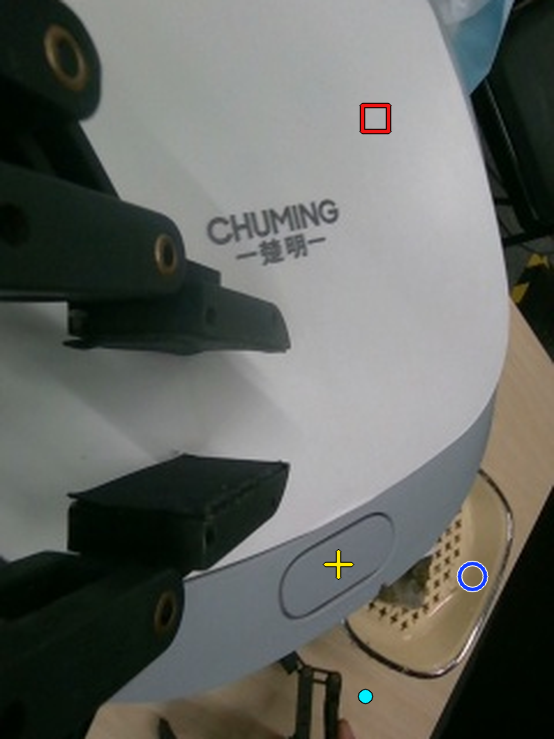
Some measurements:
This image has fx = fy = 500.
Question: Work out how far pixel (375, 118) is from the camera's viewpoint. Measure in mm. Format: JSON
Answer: {"estimate_mm": 129}

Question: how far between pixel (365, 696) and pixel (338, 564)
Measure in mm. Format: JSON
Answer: {"estimate_mm": 432}

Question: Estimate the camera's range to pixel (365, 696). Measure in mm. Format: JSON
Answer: {"estimate_mm": 484}

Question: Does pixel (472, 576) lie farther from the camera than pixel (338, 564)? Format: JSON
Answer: {"estimate": true}

